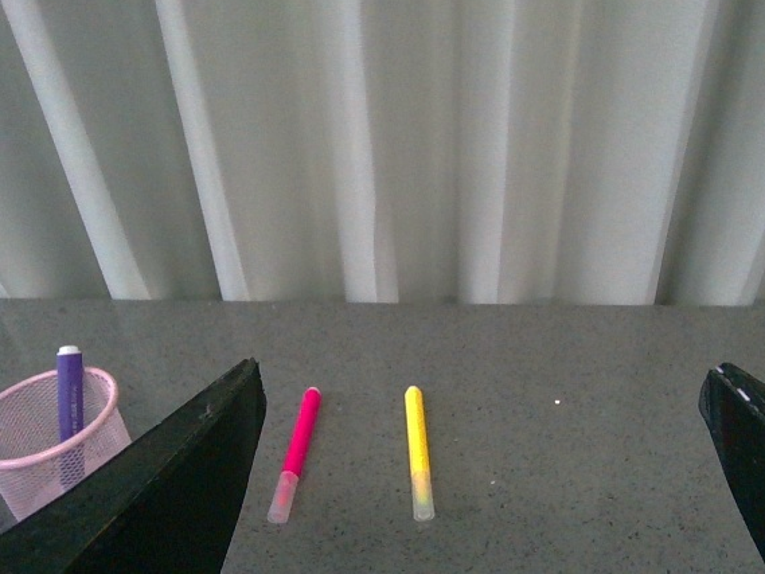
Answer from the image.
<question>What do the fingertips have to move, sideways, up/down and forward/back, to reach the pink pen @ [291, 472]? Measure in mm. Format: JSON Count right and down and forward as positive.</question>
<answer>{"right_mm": -120, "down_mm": 292, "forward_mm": 207}</answer>
